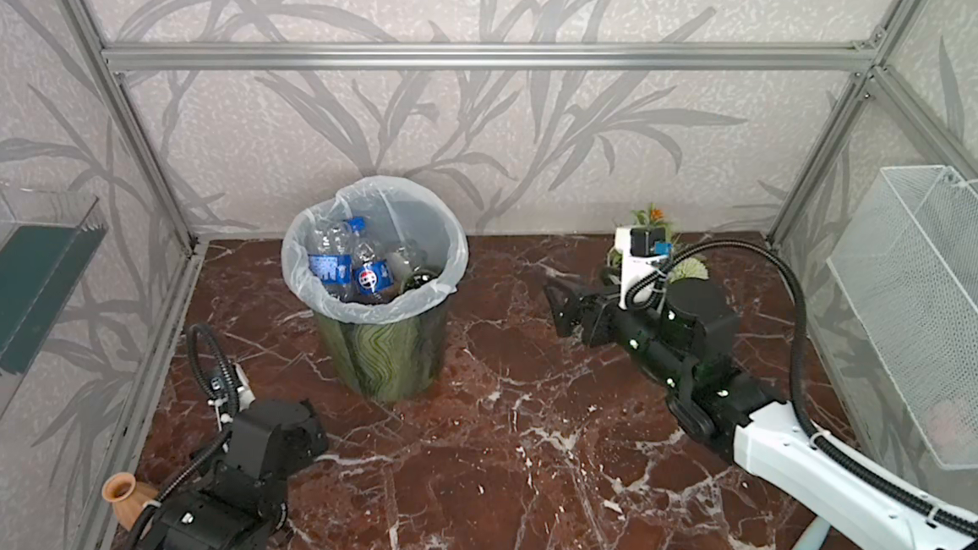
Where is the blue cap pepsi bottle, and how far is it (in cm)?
(373, 277), 91.7 cm
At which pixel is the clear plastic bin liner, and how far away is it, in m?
(396, 210), 0.946 m
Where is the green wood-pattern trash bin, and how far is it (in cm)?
(394, 361), 90.4 cm
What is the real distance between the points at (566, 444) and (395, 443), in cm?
26.4
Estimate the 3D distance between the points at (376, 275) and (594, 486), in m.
0.45
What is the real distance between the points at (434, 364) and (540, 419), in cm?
19.0
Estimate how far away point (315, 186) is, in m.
1.18
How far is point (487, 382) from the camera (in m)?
1.03
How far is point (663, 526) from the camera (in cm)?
87.4
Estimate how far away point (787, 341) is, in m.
1.08
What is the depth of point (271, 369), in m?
1.04
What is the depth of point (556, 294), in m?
0.74
